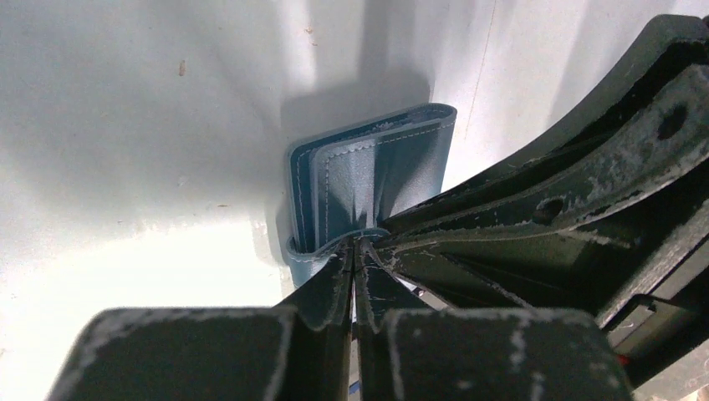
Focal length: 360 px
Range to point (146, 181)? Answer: 4.1 in.
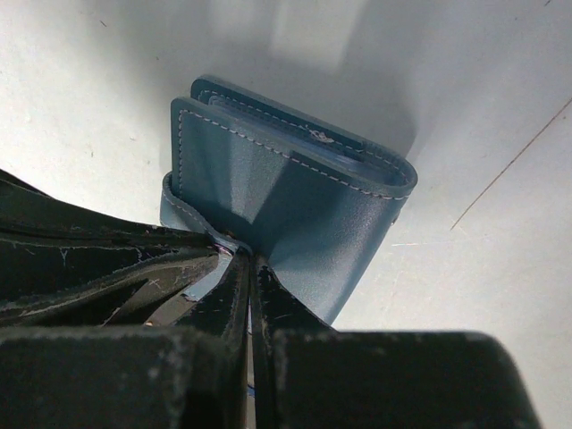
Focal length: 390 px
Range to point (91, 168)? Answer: 7.0 in.
